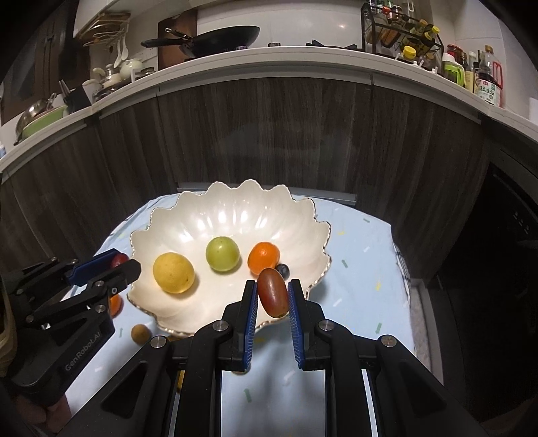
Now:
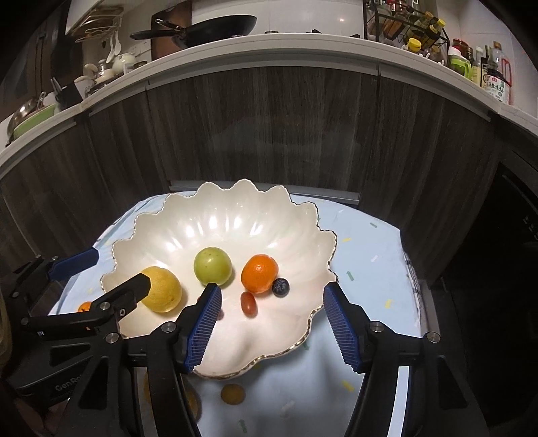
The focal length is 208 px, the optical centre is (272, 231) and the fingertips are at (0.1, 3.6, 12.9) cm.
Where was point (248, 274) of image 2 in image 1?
[254, 257]
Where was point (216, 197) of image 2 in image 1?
[224, 195]
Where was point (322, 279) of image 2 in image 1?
[318, 260]
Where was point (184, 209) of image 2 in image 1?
[195, 205]
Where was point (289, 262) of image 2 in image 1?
[290, 250]
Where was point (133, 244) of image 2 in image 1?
[150, 234]
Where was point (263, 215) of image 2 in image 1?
[267, 210]
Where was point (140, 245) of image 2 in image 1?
[156, 235]
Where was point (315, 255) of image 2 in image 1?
[312, 243]
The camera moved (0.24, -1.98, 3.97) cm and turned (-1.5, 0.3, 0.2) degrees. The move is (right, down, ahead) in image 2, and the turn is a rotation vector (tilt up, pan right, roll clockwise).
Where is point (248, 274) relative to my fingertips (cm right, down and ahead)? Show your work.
Match in image 1: (254, 257)
Lens distortion: small
Without the rotation = (254, 257) rotated by (1.5, -0.3, -0.2) degrees = (253, 252)
Disparity in y = 252 − 274 = -22 px
Pixels from centre = 252 − 231 = 21 px
Depth = (focal length × move down − pixels from centre × move ahead) / disparity = (208 × (-1.98) − 21 × 3.97) / (-22) = (-411.84 − 83.37) / (-22) = -495.21 / (-22) = 22.5 cm
Right of the camera = (x − centre x) × depth / focal length = (248 − 272) × 22.5 / 208 = -2.6 cm
Down from the camera = (y − centre y) × depth / focal length = (274 − 231) × 22.5 / 208 = 4.7 cm
Offset = (right, down, depth) − fingertips = (-2.6, 4.7, 22.5) − (0.1, 3.6, 12.9) = (-2.7, 1.1, 9.6) cm
Would closing now pinch that exact spot? no
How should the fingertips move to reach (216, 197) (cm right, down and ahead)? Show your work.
Match in image 1: (224, 195)
Lens distortion: small
Without the rotation = (224, 195) rotated by (1.5, -0.3, -0.2) degrees = (222, 189)
Disparity in y = 189 − 197 = -8 px, too small to triangulate
Estimated depth ≈ 32.2 cm
Right of the camera ≈ -9.0 cm
Down from the camera ≈ -5.5 cm
Offset = (right, down, depth) − fingertips = (-9.0, -5.5, 32.2) − (0.1, 3.6, 12.9) = (-9.1, -9.1, 19.3) cm
Would closing now pinch that exact spot? no
